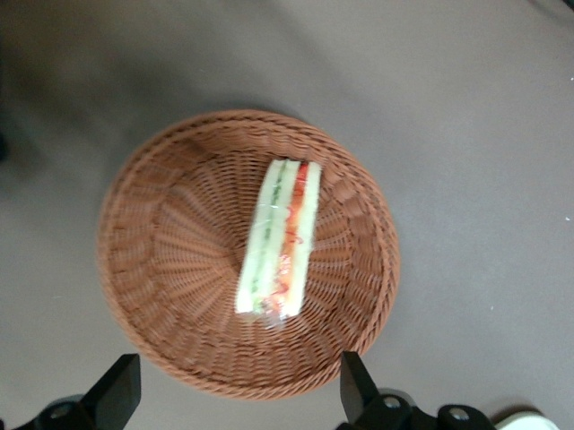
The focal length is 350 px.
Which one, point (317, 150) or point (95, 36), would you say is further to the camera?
point (95, 36)

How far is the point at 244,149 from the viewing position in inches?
13.43

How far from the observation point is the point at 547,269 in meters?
0.365

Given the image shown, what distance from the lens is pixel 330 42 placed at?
1.086 feet

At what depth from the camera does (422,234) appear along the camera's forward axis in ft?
1.198

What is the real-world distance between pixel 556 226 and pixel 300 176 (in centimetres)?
27.2

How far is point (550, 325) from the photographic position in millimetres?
378

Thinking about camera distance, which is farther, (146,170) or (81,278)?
(81,278)

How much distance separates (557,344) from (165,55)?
0.518 m

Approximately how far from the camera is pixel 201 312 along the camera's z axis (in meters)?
0.384

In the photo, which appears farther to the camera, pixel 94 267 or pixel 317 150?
pixel 94 267

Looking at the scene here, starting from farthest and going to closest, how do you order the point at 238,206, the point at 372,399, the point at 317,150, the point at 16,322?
1. the point at 16,322
2. the point at 238,206
3. the point at 317,150
4. the point at 372,399

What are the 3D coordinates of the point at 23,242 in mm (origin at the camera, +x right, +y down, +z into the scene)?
(-307, 26, 399)

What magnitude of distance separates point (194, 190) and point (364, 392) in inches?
11.23

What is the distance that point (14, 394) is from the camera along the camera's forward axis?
446mm

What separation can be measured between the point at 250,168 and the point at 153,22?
17.0 cm

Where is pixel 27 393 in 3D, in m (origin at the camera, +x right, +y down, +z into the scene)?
(-0.336, 0.224, 0.445)

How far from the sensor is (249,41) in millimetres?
336

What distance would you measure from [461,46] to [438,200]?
147 mm

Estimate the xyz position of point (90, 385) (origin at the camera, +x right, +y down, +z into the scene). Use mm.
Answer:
(-252, 210, 437)

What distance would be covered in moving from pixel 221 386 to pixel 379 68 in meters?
0.358

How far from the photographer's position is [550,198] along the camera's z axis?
1.144ft

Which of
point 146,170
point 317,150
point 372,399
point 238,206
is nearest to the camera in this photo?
point 372,399
